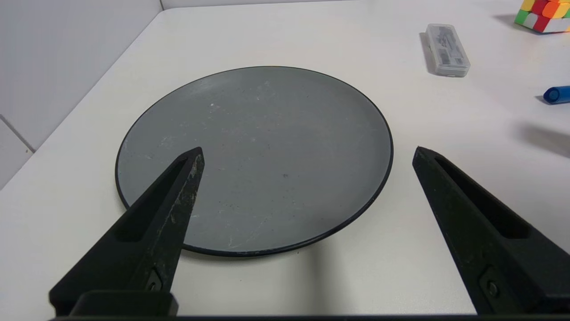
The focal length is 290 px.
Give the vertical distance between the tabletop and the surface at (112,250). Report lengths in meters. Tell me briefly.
Relative to the tabletop, the height of the surface at (112,250) is 0.117 m.
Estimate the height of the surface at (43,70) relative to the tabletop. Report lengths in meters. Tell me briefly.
Relative to the tabletop, the height of the surface at (43,70) is 0.050 m.
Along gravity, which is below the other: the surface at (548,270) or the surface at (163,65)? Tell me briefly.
The one that's lower is the surface at (163,65).
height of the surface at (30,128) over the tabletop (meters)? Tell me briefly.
The surface at (30,128) is 0.019 m above the tabletop.
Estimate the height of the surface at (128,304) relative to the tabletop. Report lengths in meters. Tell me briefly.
The surface at (128,304) is 0.122 m above the tabletop.
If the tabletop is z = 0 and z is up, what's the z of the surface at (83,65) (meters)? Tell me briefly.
Relative to the tabletop, the height of the surface at (83,65) is 0.026 m.
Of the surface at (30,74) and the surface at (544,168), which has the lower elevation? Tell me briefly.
The one that's lower is the surface at (544,168).
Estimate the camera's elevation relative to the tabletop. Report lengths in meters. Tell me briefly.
The camera is 0.180 m above the tabletop.
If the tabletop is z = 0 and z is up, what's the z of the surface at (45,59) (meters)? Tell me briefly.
Relative to the tabletop, the height of the surface at (45,59) is 0.057 m.
